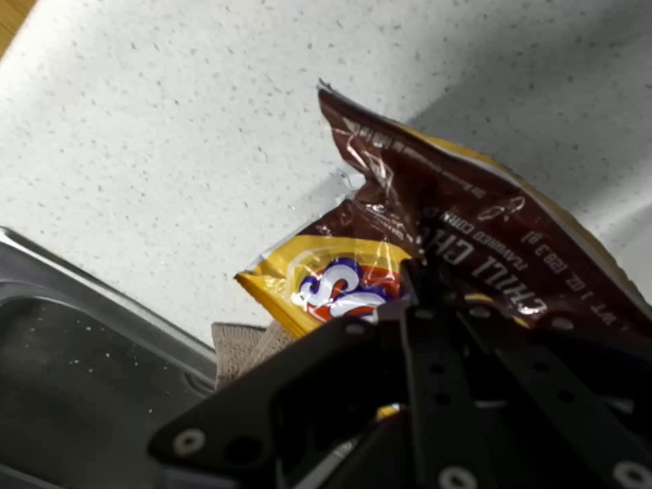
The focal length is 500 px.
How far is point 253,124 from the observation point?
0.248 metres

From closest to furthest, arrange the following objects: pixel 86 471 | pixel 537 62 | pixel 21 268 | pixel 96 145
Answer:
pixel 537 62, pixel 96 145, pixel 21 268, pixel 86 471

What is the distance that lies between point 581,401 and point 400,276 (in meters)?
0.079

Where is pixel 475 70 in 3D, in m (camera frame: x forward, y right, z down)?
(0.220, 0.066, -0.077)

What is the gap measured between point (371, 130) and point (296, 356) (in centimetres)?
7.3

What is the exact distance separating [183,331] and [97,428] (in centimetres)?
21.9

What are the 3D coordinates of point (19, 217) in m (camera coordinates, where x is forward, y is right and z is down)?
(0.310, -0.189, -0.016)

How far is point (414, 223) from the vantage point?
0.501ft

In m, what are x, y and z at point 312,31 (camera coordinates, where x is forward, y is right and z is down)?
(0.215, -0.006, -0.092)

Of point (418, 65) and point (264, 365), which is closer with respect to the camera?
point (264, 365)

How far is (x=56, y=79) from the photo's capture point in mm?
242

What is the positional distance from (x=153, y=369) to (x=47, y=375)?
0.103m

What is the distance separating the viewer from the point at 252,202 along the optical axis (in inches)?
11.05

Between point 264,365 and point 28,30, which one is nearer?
point 264,365

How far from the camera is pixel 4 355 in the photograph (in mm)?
417

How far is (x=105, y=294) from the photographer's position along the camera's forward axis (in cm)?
34.6

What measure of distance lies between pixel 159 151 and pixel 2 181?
10.4 centimetres

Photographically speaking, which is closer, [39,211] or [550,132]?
[550,132]

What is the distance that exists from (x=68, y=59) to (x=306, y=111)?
0.113m

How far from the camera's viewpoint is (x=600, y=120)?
230 millimetres

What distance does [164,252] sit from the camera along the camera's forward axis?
1.031 feet

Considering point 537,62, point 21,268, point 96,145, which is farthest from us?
point 21,268

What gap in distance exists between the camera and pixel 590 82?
21.9 centimetres
